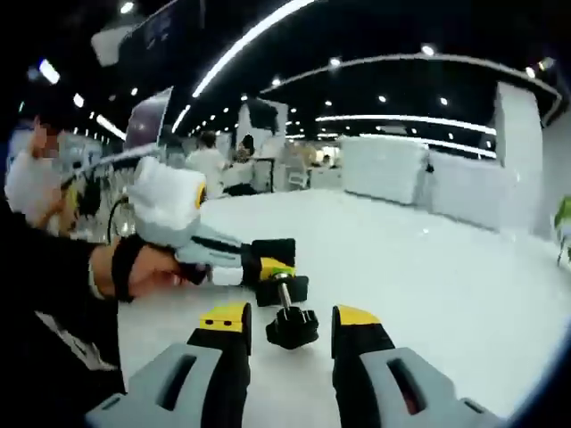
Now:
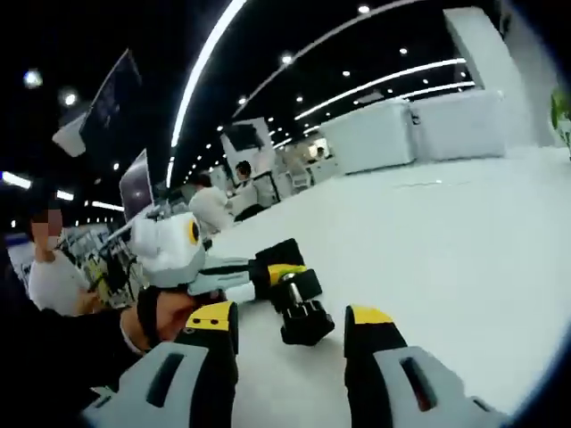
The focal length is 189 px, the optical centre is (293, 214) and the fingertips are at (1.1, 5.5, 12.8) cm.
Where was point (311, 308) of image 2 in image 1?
[307, 317]
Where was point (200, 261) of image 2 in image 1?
[195, 228]
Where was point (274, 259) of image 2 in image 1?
[268, 252]
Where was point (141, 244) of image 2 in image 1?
[142, 188]
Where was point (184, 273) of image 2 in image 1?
[178, 236]
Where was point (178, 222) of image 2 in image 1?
[190, 181]
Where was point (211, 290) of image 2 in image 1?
[199, 262]
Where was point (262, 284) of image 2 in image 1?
[252, 274]
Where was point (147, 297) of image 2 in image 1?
[128, 245]
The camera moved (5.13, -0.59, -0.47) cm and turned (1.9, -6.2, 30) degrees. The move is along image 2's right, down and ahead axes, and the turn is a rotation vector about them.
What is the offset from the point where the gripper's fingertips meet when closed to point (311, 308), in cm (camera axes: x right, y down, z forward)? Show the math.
Same point in image 1: (307, 317)
Lens distortion: too large to triangulate
Depth ≈ 11.3 cm
Right of the camera ≈ 1.1 cm
Down from the camera ≈ 6.2 cm
Offset = (right, down, depth) - fingertips = (1.1, 6.2, 11.3) - (1.1, 5.5, 12.8) = (0.0, 0.7, -1.5) cm
Would closing now pinch that exact spot? yes
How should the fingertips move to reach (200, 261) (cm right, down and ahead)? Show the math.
Same point in image 1: (195, 228)
Lens distortion: too large to triangulate
Depth ≈ 18.7 cm
Right of the camera ≈ -10.4 cm
Down from the camera ≈ 5.3 cm
Offset = (right, down, depth) - fingertips = (-10.4, 5.3, 18.7) - (1.1, 5.5, 12.8) = (-11.5, -0.2, 5.9) cm
Would closing now pinch that exact spot? no
